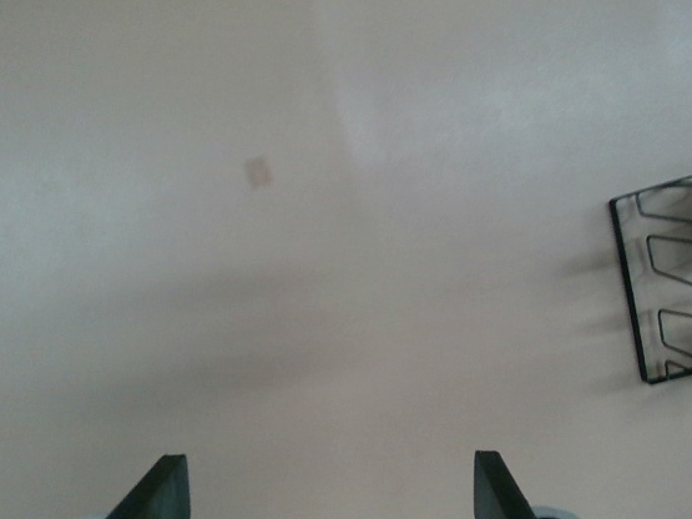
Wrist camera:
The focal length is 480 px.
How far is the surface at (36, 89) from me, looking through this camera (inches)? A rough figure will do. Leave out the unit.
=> 21
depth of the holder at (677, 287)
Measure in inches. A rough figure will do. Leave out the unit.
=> 21
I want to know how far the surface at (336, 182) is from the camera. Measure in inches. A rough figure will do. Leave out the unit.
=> 21
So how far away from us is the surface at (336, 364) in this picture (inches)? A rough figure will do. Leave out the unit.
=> 22
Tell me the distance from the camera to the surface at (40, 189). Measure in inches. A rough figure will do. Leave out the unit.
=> 21
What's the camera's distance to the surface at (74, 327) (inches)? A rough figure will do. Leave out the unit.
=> 22
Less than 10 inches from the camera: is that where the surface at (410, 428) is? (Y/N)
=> N
